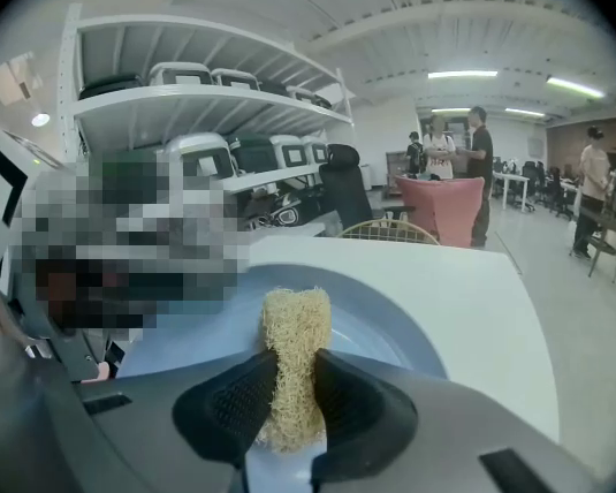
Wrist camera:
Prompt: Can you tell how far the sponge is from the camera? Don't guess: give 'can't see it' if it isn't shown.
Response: 0.093 m

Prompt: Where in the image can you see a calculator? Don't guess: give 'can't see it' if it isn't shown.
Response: can't see it

